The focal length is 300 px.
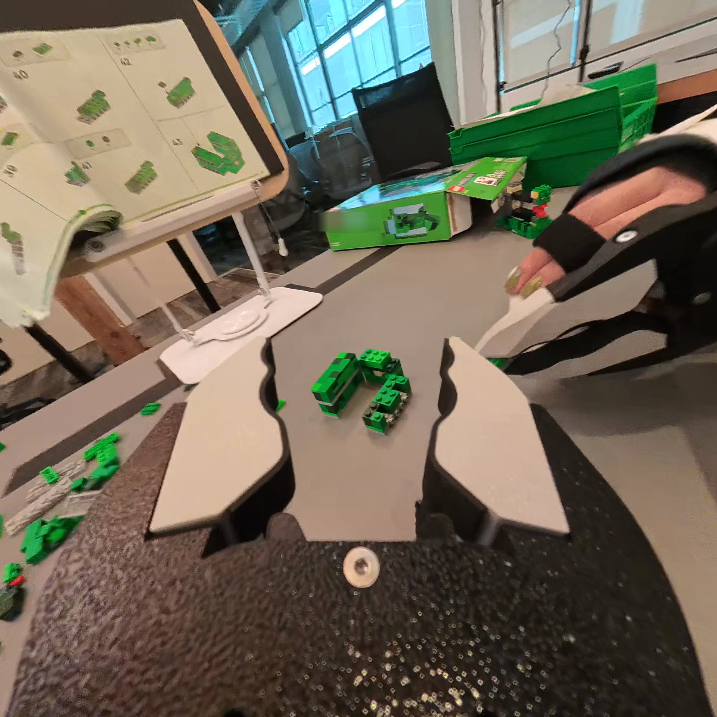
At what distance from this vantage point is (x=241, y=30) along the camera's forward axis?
4.506 m

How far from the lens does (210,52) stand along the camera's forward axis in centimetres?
37.0

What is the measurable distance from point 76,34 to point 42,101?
82 mm

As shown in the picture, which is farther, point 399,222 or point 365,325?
point 399,222

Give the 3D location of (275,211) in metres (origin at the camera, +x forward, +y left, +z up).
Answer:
(3.035, 0.842, 1.479)

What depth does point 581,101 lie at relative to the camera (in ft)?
1.501

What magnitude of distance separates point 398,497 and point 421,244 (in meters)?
0.451

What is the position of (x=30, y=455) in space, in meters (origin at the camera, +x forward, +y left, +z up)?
(0.344, 0.375, -0.111)

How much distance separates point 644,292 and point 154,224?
0.417 m

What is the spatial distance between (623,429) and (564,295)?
95mm

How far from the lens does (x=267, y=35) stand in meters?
4.766

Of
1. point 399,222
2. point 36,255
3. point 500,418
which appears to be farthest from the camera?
point 399,222

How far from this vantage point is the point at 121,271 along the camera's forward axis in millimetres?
3035

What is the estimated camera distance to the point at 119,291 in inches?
120.99

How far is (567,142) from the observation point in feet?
1.642

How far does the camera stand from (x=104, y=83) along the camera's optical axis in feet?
1.017

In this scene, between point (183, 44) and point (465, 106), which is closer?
point (183, 44)

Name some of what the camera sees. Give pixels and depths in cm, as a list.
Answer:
- green lego box (396, 221): 52.6 cm
- small built model (531, 217): 42.1 cm
- U-shaped green lego assembly (360, 388): 27.3 cm
- open instruction booklet (116, 116): 31.5 cm
- grey table (427, 295): 37.7 cm
